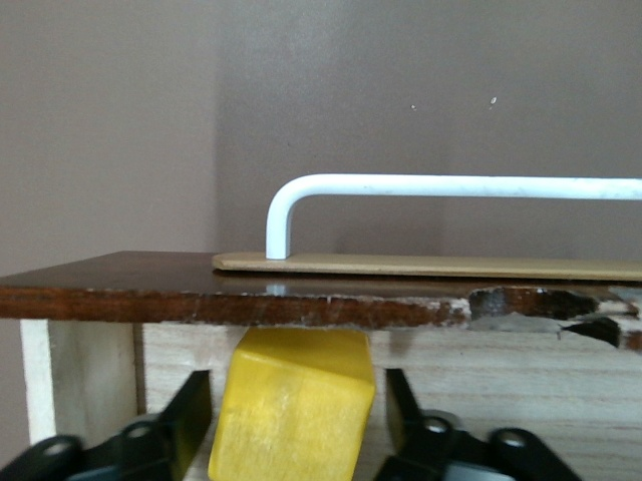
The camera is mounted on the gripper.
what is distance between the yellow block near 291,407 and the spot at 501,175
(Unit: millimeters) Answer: That's roughly 222 mm.
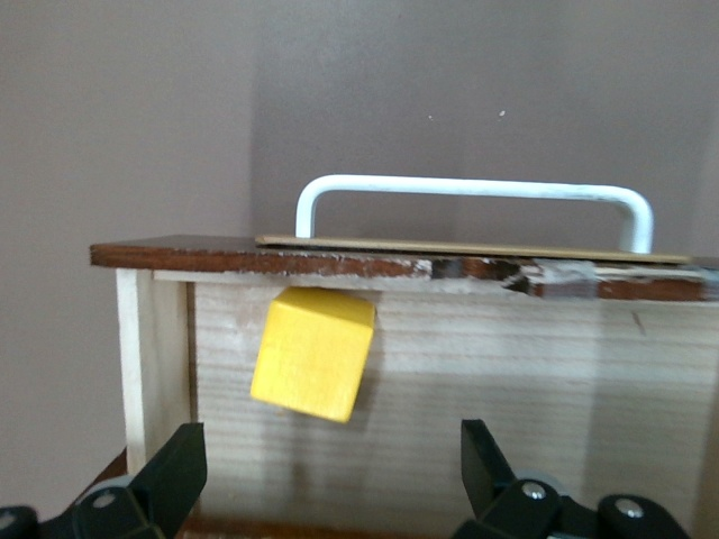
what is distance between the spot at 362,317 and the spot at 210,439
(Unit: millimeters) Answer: That's roughly 134 mm.
